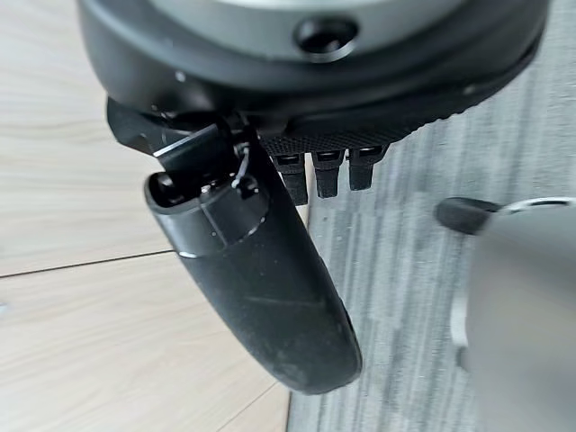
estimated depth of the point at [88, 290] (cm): 36.2
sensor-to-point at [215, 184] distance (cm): 6.1
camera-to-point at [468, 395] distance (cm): 55.8
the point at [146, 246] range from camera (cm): 41.5
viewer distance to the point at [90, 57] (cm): 5.1
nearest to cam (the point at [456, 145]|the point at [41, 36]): point at [41, 36]
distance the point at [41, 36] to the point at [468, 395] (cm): 87.8
